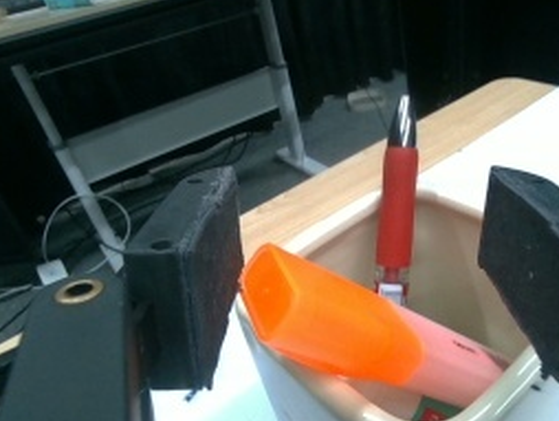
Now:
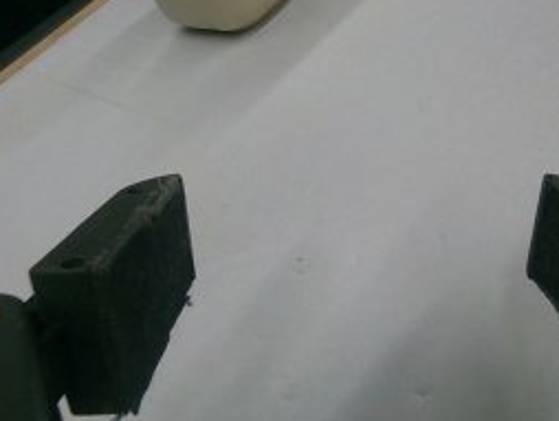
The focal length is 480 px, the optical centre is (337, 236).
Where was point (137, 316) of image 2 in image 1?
on the gripper
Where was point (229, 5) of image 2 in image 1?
out of view
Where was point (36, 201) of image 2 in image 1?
out of view
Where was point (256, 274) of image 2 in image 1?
out of view
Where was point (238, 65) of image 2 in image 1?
out of view
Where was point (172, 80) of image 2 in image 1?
out of view
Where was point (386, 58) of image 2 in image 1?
out of view
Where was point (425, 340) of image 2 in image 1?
out of view
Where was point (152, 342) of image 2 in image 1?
on the gripper
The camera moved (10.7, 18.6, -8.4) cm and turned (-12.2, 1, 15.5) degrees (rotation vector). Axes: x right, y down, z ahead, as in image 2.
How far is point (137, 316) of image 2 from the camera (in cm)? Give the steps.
Same point in image 1: it moves with the camera, so can't triangulate
Depth ≈ 8.2 cm
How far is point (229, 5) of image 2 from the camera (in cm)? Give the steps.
Same point in image 1: out of view, so can't triangulate
Depth ≈ 24.8 cm
